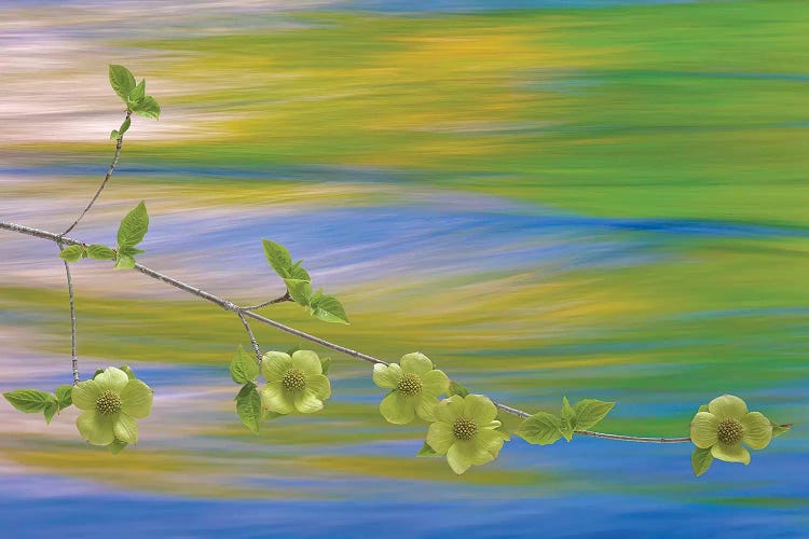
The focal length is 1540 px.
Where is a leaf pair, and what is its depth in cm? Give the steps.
Pixel: (563, 420)
Endpoints: (519, 434), (614, 403)
Size in pixels = √((614 - 519)² + (434 - 403)²) = 100 px
Physical size ≈ 10.1 cm
Distance from the camera = focal length · physical size / size in pixels = 1540 · 10.1 / 100 = 155.5 cm
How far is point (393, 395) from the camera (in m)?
1.577
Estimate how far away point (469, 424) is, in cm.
156.6
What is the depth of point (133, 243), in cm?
155.0
